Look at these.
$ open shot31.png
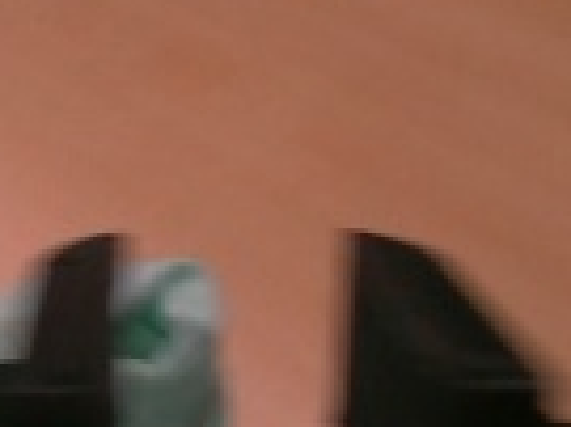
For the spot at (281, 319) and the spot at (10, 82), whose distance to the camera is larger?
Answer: the spot at (10, 82)
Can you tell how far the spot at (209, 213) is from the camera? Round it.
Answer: 10 in
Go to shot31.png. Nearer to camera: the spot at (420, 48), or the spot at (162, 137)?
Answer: the spot at (162, 137)
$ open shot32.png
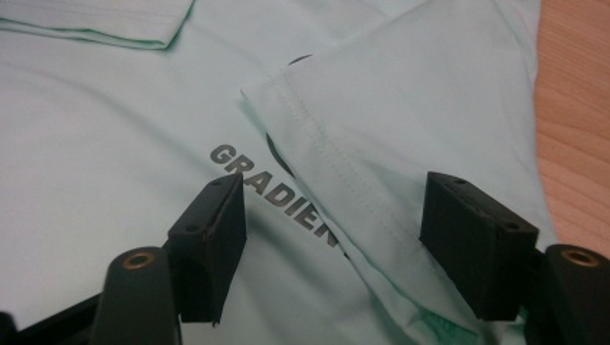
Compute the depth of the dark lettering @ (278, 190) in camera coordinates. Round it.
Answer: 4 in
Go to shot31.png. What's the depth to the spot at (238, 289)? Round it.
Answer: 9 in
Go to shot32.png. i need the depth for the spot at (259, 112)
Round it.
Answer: 4 in
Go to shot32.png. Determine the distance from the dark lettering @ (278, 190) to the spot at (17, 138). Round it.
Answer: 4 in
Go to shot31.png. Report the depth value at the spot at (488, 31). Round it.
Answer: 12 in
